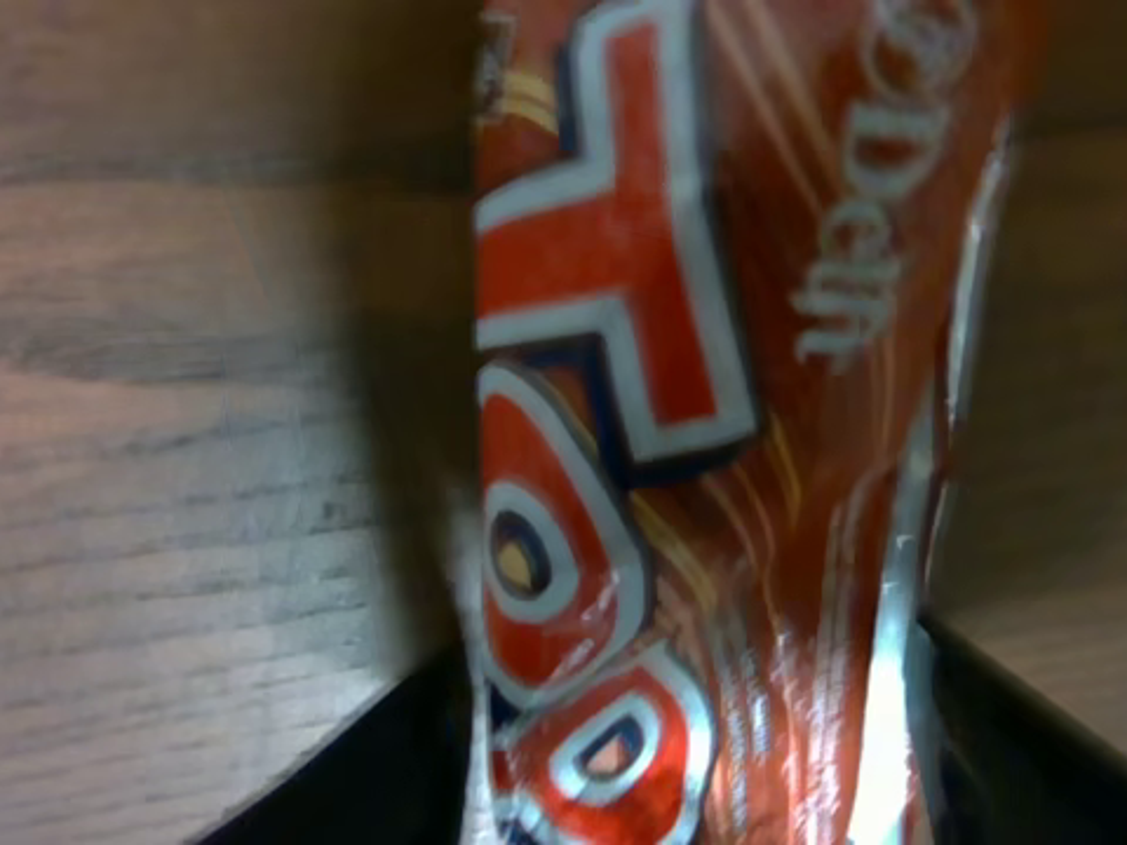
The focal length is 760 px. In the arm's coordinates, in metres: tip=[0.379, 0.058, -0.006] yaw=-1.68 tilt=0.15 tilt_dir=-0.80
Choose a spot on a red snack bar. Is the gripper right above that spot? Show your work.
Red snack bar: pixel (743, 144)
Where the gripper would land: (663, 699)
Gap right in the picture ~ 0.004 m
Gap up in the picture ~ 0.065 m
Picture right, in the arm's axes = (cos(yaw), sin(yaw)) = (cos(-1.68), sin(-1.68)) = (-0.109, -0.994)
Picture up, in the arm's axes = (-sin(yaw), cos(yaw)) = (0.994, -0.109)
Move = gap right * picture right + gap up * picture up = 0.004 * (-0.109, -0.994) + 0.065 * (0.994, -0.109) = (0.064, -0.011) m
Target = tip + move = (0.379, 0.058) + (0.064, -0.011) = (0.443, 0.047) m
Length of the move = sqrt(0.064**2 + (-0.011)**2) = 0.065 m
Lined up (within 0.02 m)? 0.065 >= 0.02, so no
